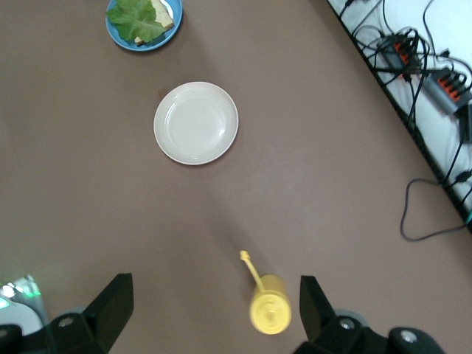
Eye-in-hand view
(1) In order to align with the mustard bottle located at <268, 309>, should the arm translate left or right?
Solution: right
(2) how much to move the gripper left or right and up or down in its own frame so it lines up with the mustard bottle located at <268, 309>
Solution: right: 62 millimetres, down: 177 millimetres
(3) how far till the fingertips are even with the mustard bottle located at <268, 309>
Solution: approximately 262 millimetres
